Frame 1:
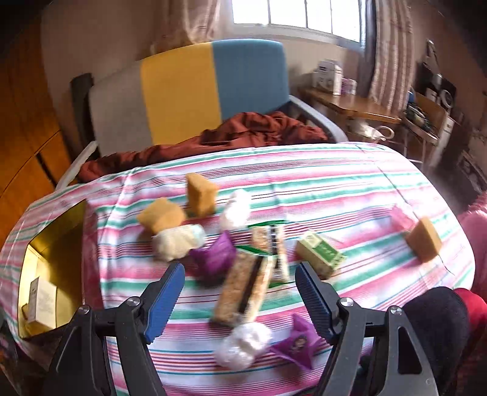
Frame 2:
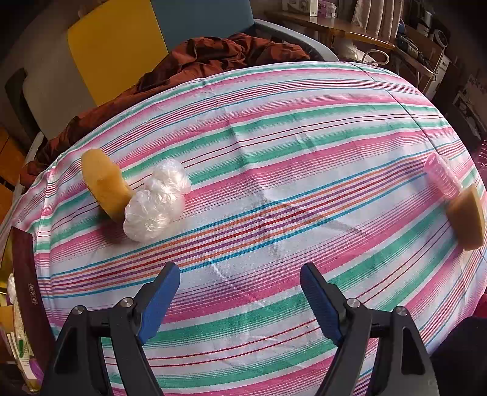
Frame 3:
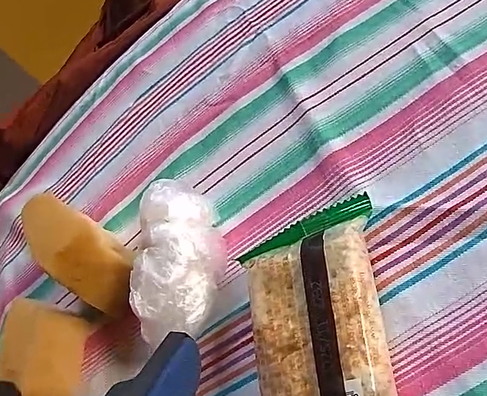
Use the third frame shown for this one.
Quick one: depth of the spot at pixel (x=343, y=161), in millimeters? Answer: about 194 mm
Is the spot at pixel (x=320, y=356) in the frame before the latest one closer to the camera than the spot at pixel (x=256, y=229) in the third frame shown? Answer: yes
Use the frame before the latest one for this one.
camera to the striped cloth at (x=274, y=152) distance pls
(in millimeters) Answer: about 182 mm
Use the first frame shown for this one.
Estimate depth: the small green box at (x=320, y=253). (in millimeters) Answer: about 234 mm
